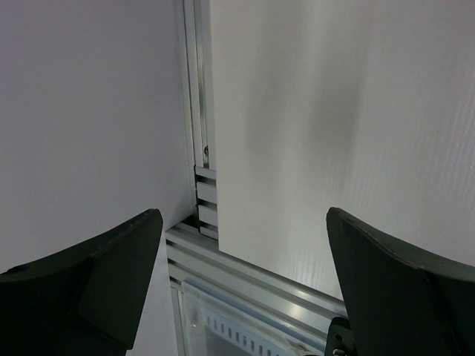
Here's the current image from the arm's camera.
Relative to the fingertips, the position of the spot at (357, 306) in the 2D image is lower.
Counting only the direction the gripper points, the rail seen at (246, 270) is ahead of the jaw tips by 1.6in.
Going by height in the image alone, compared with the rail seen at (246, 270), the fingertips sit higher.
